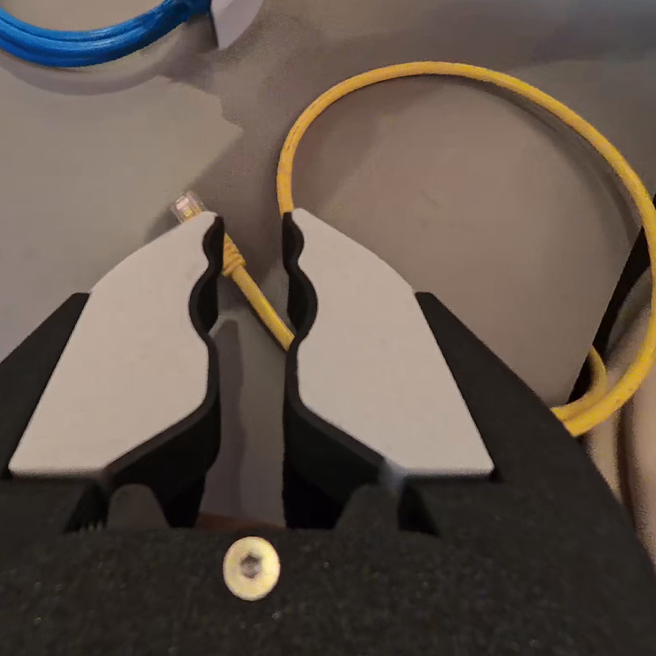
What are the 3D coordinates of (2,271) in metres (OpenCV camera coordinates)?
(-0.128, -0.023, 0.161)

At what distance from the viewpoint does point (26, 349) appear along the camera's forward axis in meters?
0.07

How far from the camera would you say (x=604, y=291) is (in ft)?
0.72

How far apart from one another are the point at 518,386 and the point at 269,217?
0.14 m

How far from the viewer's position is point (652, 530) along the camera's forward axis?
23.8cm

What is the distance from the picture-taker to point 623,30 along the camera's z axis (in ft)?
0.87

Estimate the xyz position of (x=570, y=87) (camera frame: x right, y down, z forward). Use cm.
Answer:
(12.6, -13.2, 24.6)

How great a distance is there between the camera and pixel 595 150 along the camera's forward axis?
238mm

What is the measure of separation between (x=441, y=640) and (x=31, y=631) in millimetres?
40

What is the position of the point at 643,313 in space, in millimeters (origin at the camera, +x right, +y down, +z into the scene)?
(157, -14, 265)

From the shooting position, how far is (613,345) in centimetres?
26.6

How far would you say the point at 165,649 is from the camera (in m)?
0.05

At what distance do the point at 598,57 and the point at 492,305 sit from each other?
169 millimetres

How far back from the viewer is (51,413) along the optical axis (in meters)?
0.07

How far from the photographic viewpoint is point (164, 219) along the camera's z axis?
7.10 inches
